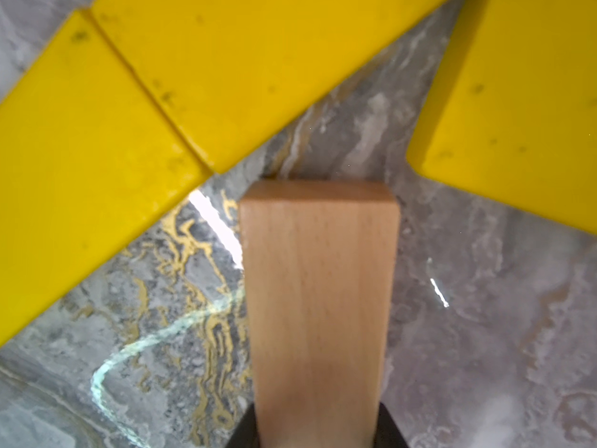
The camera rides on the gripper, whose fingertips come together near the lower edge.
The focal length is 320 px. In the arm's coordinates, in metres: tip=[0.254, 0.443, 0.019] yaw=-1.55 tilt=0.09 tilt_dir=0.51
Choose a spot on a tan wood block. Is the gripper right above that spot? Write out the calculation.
Tan wood block: at (317, 330)
Going straight down, the gripper lands at: (314, 422)
Offset right in the picture ≈ 0.002 m
Offset up in the picture ≈ 0.040 m
Picture right, in the arm's axes = (cos(yaw), sin(yaw)) = (cos(-1.55), sin(-1.55)) = (0.021, -1.000)
Picture up, in the arm's axes = (-sin(yaw), cos(yaw)) = (1.000, 0.021)
Move = offset right * picture right + offset up * picture up = 0.002 * (0.021, -1.000) + 0.040 * (1.000, 0.021) = (0.040, -0.001) m
Goal = tip + move = (0.254, 0.443) + (0.040, -0.001) = (0.294, 0.442) m
Length of the move = sqrt(0.040^2 + (-0.001)^2) = 0.040 m
Lined up (within 0.02 m)? 0.040 >= 0.02, so no
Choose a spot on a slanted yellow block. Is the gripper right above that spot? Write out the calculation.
Slanted yellow block: at (596, 122)
Going straight down, the gripper lands at: (314, 422)
Offset right in the picture ≈ 0.045 m
Offset up in the picture ≈ 0.080 m
Picture right, in the arm's axes = (cos(yaw), sin(yaw)) = (cos(-1.55), sin(-1.55)) = (0.021, -1.000)
Picture up, in the arm's axes = (-sin(yaw), cos(yaw)) = (1.000, 0.021)
Move = offset right * picture right + offset up * picture up = 0.045 * (0.021, -1.000) + 0.080 * (1.000, 0.021) = (0.081, -0.043) m
Goal = tip + move = (0.254, 0.443) + (0.081, -0.043) = (0.335, 0.400) m
Length of the move = sqrt(0.081^2 + (-0.043)^2) = 0.092 m
Lined up (within 0.02 m)? 0.092 >= 0.02, so no
